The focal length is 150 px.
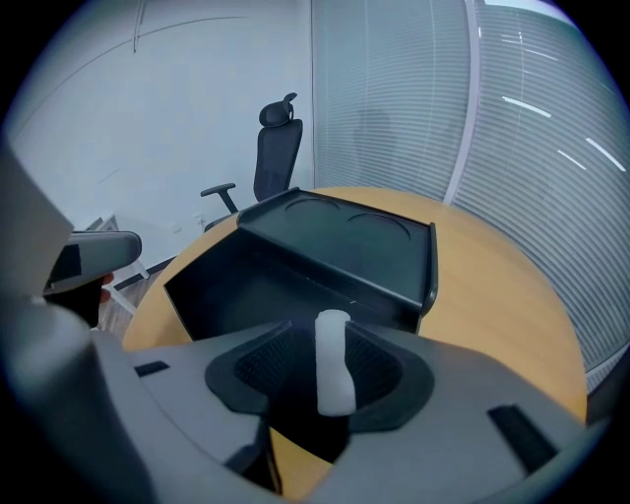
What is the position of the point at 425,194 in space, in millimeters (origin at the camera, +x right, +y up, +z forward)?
(458, 241, 540)

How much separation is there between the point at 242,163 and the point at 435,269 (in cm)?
142.5

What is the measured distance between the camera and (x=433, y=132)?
1.305 feet

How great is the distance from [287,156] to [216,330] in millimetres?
764

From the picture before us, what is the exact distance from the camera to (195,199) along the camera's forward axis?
3.449 ft

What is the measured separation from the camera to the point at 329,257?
139mm

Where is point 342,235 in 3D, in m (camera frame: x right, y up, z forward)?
(0.026, 0.016, 0.164)

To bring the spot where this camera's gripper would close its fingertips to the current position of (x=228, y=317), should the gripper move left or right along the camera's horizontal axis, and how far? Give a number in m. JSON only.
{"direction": "left", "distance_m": 0.096}

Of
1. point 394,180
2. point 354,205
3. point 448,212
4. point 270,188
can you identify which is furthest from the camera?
point 270,188

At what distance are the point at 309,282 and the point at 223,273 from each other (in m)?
0.121

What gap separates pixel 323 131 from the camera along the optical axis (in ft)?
3.052

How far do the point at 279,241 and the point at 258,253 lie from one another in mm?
78

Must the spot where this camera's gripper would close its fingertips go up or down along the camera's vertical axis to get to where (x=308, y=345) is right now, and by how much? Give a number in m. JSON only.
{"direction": "down", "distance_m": 0.044}

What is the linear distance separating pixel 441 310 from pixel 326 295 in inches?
6.09

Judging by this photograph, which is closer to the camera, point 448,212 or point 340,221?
point 340,221

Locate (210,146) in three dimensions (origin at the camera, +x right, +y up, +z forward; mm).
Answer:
(-850, 813, 868)

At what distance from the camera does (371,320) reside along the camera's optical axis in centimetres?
14.4

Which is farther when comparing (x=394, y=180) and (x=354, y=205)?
(x=394, y=180)

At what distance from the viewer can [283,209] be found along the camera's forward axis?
0.214 m

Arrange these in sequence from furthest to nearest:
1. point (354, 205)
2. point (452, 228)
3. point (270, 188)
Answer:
point (270, 188)
point (452, 228)
point (354, 205)

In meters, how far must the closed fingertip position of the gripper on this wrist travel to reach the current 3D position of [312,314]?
0.049

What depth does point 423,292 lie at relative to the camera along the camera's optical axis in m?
0.104

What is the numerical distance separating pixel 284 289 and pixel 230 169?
4.394 ft

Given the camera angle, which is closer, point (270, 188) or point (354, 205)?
point (354, 205)

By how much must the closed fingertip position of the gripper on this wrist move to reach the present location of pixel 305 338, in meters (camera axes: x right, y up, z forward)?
(-0.007, -0.038, 0.035)

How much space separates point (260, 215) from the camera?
0.201 meters

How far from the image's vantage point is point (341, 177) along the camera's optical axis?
3.229 ft
